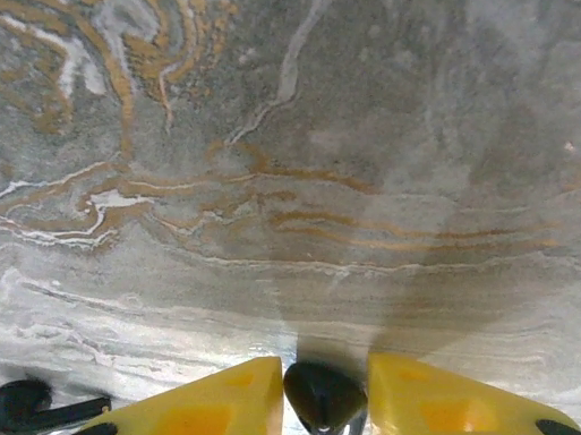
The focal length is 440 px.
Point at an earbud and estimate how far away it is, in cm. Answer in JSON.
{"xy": [17, 411], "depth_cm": 11.7}
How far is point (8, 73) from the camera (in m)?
0.063
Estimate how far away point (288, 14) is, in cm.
5.2
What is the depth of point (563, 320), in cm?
7.6
